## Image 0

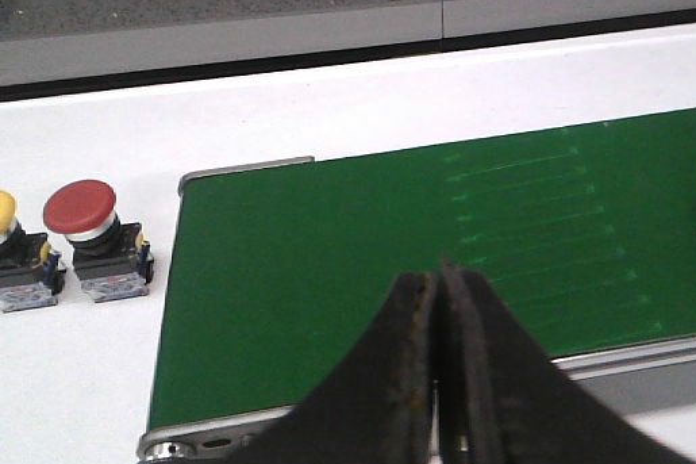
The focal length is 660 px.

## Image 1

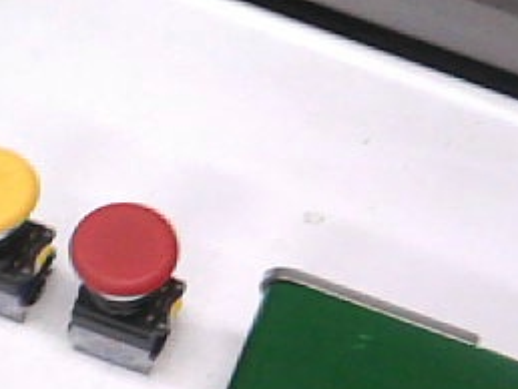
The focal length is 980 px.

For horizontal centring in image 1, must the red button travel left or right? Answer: right
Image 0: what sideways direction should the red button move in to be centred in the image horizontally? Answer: right
